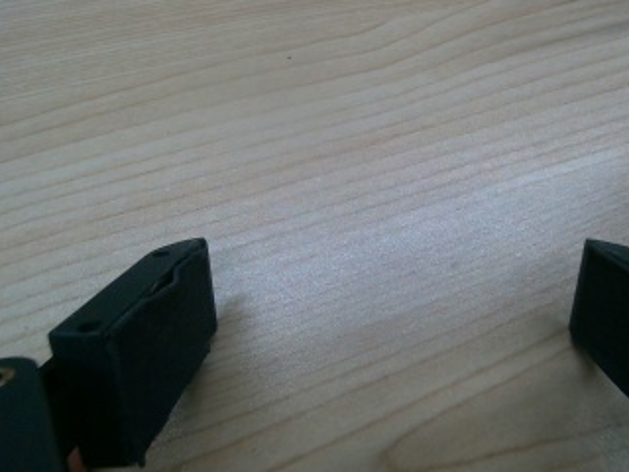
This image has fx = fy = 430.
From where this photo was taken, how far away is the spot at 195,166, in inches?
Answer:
roughly 5 in
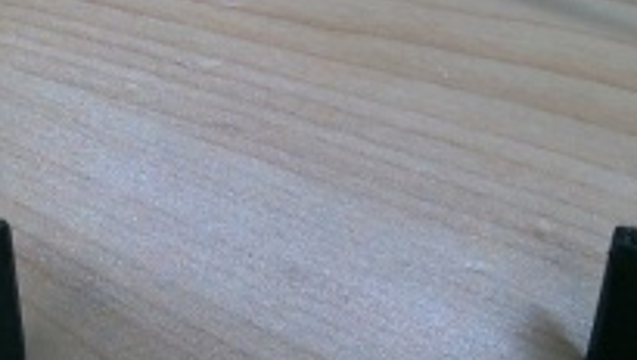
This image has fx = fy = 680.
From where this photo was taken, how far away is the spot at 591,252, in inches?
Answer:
roughly 4 in
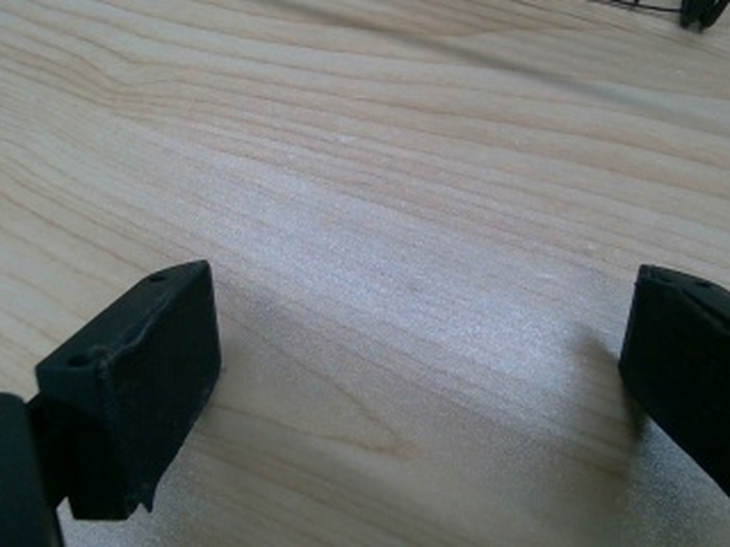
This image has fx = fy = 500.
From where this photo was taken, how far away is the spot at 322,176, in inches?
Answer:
roughly 5 in
